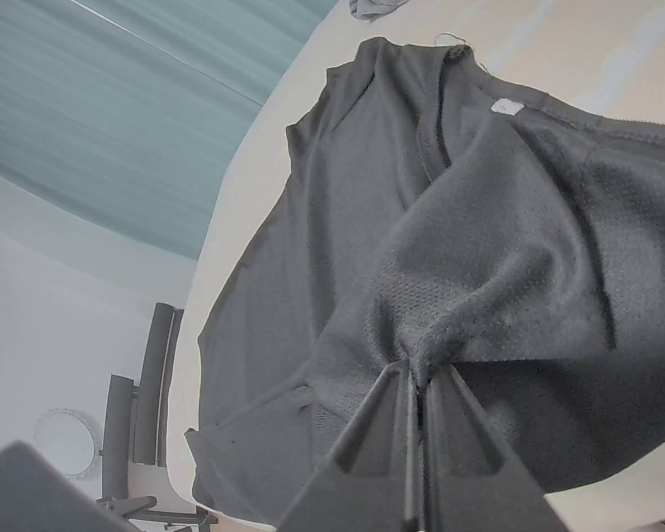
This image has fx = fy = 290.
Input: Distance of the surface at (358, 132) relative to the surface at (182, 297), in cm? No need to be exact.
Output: It's about 259 centimetres.
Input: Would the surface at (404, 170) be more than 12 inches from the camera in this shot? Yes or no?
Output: no
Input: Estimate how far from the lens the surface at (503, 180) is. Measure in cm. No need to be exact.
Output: Roughly 9 centimetres.
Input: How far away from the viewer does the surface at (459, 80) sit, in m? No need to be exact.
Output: Estimated at 0.14 metres.
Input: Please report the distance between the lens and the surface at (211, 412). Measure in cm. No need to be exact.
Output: It's roughly 39 centimetres from the lens.
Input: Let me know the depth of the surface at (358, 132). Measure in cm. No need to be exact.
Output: Somewhere near 24 centimetres.
